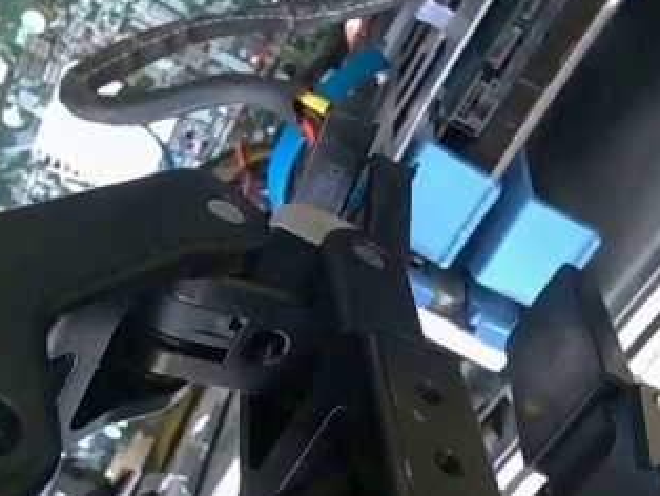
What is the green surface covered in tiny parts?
A circuit board.
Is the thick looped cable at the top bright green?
No, it's dark grey or black.
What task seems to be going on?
The gripper seems to be handling a cable's connector inside some electronic equipment.
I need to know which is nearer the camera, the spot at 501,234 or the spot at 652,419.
The spot at 652,419
